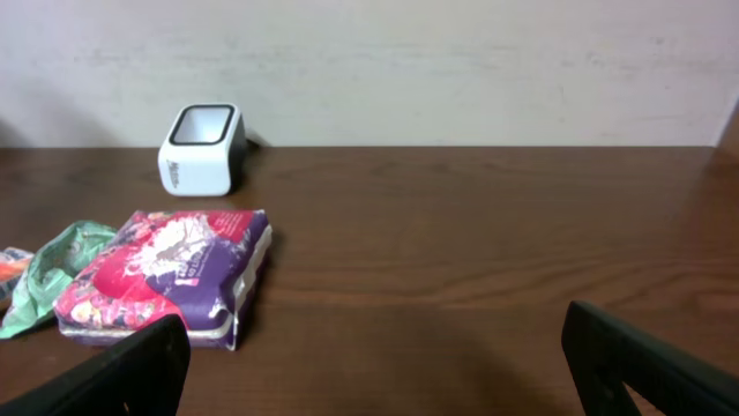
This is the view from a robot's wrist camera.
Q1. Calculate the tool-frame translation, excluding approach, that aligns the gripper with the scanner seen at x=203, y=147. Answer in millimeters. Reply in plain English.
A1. To line the gripper up with the scanner seen at x=203, y=147 in its own frame, it should move 199 millimeters left and 51 millimeters down.

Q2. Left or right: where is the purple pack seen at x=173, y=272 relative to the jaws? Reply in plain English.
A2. The lateral correction needed for the purple pack seen at x=173, y=272 is to the left.

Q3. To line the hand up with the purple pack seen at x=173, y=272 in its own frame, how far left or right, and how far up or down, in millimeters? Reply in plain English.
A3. Aligning the claw with the purple pack seen at x=173, y=272 in the end effector's frame takes 140 millimeters left and 84 millimeters down.

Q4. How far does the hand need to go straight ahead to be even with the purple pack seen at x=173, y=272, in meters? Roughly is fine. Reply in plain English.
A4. For the fingertips to be even with the purple pack seen at x=173, y=272, the arm must advance 0.15 meters.

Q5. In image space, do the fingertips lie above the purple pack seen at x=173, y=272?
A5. No.

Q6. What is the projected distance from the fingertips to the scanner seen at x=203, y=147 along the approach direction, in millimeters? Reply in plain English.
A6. The forward offset of the scanner seen at x=203, y=147 from the gripper's fingertips along the gripper's axis is 367 millimeters.

